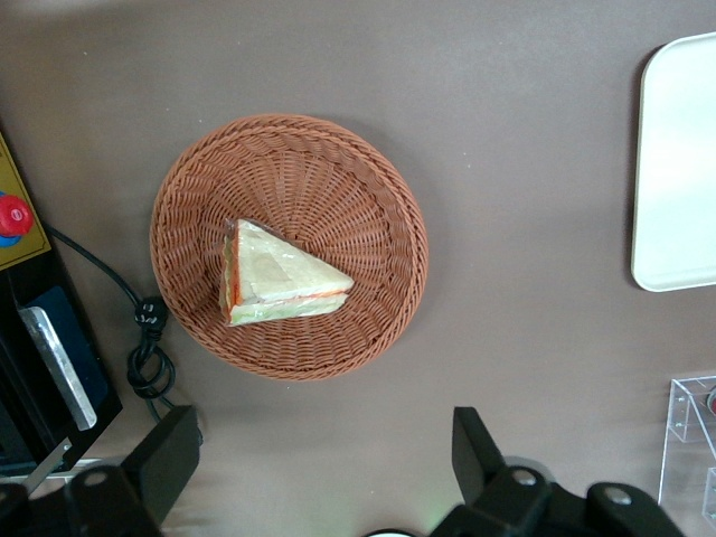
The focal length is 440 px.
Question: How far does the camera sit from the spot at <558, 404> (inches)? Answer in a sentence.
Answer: From where the picture was taken, the spot at <558, 404> is about 22.6 in away.

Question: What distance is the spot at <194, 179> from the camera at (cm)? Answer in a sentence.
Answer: The distance from the camera to the spot at <194, 179> is 44.4 cm.

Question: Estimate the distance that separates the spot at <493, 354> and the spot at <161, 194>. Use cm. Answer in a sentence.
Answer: The spot at <161, 194> lies at a distance from the spot at <493, 354> of about 42.7 cm.

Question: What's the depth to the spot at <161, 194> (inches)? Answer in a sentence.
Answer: Along the camera's viewing axis, the spot at <161, 194> is 17.1 in out.

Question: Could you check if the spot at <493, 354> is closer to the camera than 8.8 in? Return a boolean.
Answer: False

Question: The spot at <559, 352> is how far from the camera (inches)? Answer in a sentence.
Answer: From the lens, the spot at <559, 352> is about 21.5 in away.

